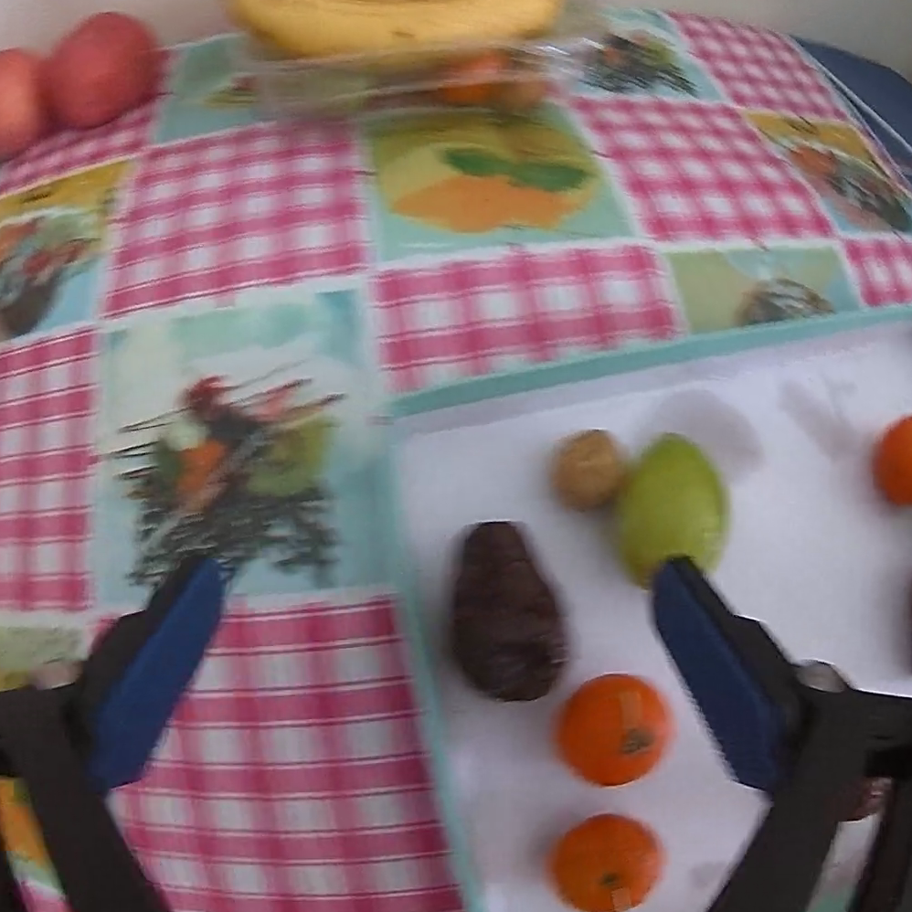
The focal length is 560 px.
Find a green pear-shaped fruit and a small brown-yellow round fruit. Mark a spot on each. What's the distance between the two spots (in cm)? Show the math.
Green pear-shaped fruit: pixel (674, 498), depth ≈ 15.5 cm
Small brown-yellow round fruit: pixel (588, 470), depth ≈ 17.3 cm
Offset across the image ≈ 2.4 cm
Depth offset = 17.3 − 15.5 = 1.8 cm
Straight-line distance = √(offset across the image² + depth offset²) = √(2.4² + 1.8²) = 3.0 cm
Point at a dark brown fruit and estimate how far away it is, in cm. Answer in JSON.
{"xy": [506, 626], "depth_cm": 14.3}
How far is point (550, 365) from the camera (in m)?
0.178
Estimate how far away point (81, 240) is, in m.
0.237
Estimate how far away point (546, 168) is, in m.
0.249
